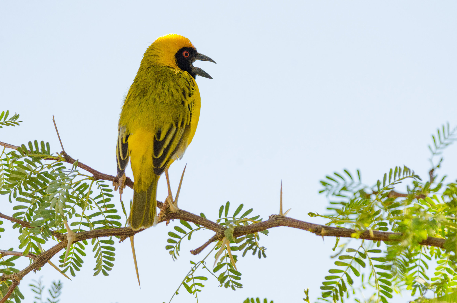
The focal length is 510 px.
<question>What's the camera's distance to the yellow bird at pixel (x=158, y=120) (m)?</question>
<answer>0.312m</answer>
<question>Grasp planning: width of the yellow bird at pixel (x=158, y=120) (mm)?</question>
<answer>48mm</answer>
